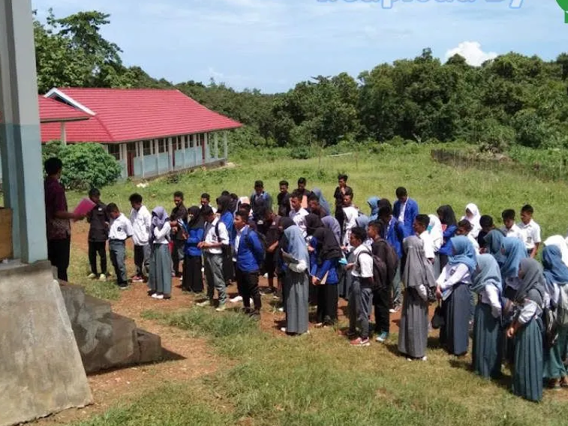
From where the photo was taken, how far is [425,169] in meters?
25.8

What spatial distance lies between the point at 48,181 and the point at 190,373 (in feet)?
8.28

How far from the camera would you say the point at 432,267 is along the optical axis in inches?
342

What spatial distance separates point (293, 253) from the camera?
8323mm

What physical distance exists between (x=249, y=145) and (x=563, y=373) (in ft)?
117

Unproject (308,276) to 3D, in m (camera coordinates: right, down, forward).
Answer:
(0.32, 0.81, 8.88)

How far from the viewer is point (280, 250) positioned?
8600 mm

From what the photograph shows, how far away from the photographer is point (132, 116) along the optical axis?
2731 centimetres

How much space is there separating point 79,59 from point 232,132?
12169 millimetres

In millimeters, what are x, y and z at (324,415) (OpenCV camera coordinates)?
(326, 1636, 5622)

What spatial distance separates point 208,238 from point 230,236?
595mm

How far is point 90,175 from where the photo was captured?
21.2 metres

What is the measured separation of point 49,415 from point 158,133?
22.1 m

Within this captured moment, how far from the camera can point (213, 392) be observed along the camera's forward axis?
622 cm

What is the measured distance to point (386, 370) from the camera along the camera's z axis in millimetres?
7173

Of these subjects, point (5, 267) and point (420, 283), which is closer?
point (5, 267)

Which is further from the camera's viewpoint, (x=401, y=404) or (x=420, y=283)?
(x=420, y=283)

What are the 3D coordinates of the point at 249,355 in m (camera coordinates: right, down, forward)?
(-0.37, 1.52, 7.36)

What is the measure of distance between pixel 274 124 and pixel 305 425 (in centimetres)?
3788

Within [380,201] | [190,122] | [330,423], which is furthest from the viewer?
[190,122]

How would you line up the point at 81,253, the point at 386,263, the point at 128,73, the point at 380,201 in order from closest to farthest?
the point at 386,263 → the point at 380,201 → the point at 81,253 → the point at 128,73

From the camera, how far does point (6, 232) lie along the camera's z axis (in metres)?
6.12

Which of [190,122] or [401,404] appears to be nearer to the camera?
[401,404]
